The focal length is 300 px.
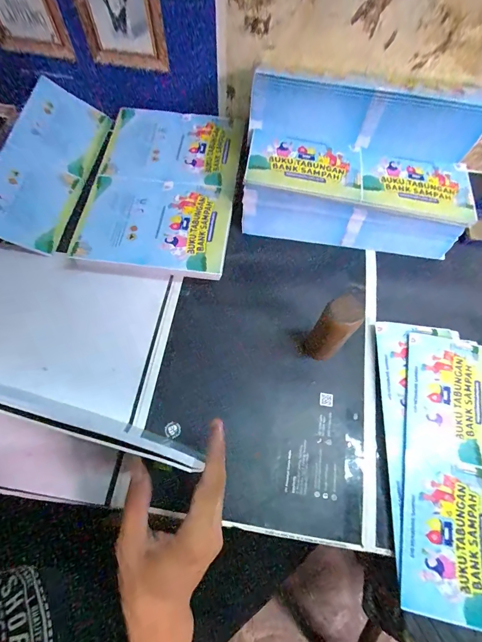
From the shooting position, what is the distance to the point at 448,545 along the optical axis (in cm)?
30.2

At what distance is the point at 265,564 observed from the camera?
43.1cm

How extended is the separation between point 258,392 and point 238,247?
0.752 ft

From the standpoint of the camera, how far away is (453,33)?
45.9 centimetres

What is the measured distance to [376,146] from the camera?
0.473 metres

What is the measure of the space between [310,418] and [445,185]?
1.239 feet

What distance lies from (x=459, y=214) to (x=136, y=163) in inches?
19.16

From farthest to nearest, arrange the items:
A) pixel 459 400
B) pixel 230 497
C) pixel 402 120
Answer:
1. pixel 402 120
2. pixel 459 400
3. pixel 230 497

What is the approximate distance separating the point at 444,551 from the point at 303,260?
1.302 feet

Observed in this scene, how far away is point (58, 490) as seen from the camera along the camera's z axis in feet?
1.093

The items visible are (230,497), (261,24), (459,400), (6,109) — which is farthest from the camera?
(6,109)

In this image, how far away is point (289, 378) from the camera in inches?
15.75

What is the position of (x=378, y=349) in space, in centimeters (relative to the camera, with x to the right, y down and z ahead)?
(18.2, 4.2, 40.2)

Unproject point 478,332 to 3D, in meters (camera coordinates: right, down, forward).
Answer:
(0.370, 0.022, 0.477)

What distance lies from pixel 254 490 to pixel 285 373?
0.151 metres

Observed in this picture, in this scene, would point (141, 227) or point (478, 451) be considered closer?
point (478, 451)

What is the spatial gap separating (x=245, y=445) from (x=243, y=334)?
0.505 ft

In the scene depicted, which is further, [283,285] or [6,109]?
[6,109]

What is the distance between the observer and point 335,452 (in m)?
0.354

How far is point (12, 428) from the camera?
14.12 inches

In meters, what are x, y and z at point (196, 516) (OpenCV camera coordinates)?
(-0.034, 0.150, 0.216)

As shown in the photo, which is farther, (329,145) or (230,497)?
(329,145)

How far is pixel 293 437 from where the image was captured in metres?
0.362
